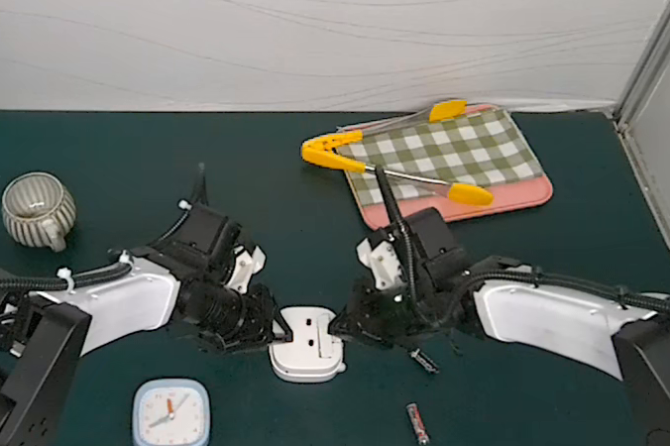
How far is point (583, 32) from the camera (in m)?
1.16
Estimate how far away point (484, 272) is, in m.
0.71
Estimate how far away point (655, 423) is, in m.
0.51
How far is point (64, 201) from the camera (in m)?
1.03
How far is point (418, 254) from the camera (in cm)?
77.0
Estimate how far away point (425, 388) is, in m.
0.94
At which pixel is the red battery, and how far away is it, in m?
(415, 414), 0.892 m
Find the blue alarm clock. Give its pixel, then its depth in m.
(172, 416), 0.866 m
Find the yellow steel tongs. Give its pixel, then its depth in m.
(318, 150), 1.153 m
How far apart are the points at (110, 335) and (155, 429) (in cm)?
28.4
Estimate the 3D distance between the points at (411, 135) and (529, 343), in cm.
57.8
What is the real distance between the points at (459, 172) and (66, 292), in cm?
76.1
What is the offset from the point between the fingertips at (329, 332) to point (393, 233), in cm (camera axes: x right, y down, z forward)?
5.5, -13.8, -14.5
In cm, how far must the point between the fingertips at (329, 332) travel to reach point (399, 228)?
21.7
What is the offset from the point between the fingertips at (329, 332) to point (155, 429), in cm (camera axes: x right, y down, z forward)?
-21.3, 9.7, -8.2
